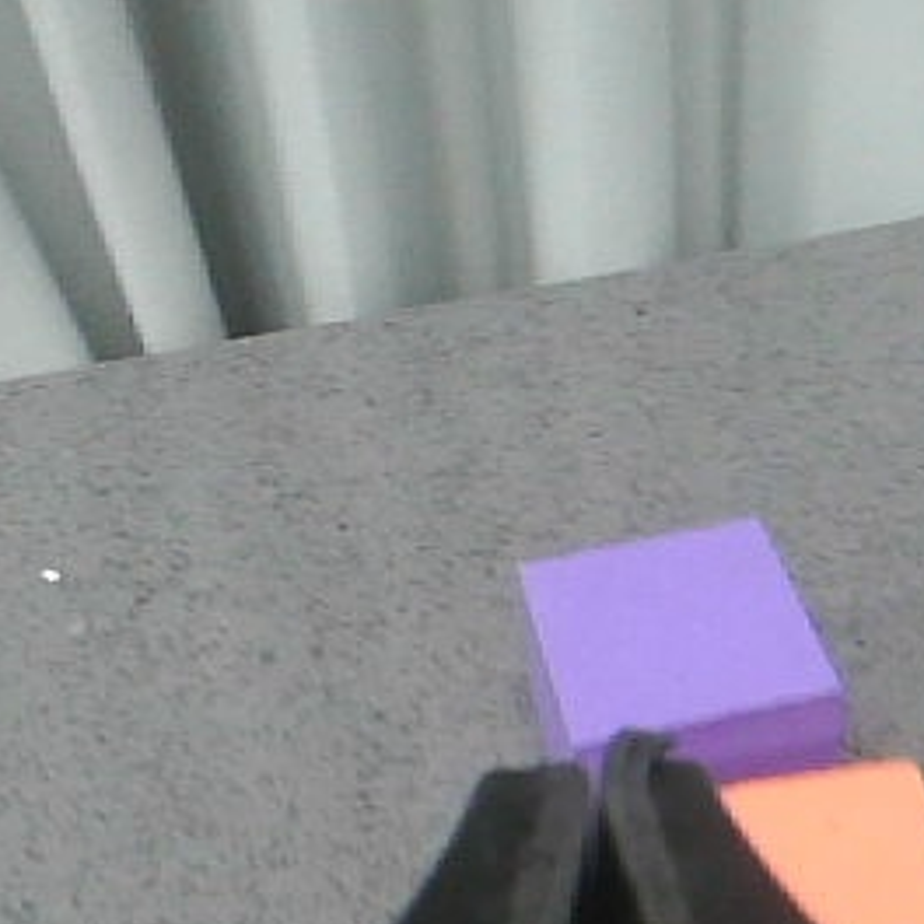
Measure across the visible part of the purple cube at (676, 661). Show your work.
Actual size ≈ 6.3 cm
Endpoints: (537, 687), (816, 637)
Size in the image = sqrt((816 - 537)^2 + (687 - 637)^2) = 283 px
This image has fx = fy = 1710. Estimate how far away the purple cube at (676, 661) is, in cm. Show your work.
Depth = focal length * actual size / size in the image = 1710 * 6.3 / 283 = 38.1 cm
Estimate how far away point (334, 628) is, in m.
0.48
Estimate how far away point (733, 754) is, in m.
0.38
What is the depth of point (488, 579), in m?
0.49
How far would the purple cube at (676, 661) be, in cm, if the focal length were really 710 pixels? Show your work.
Depth = focal length * actual size / size in the image = 710 * 6.3 / 283 = 15.8 cm
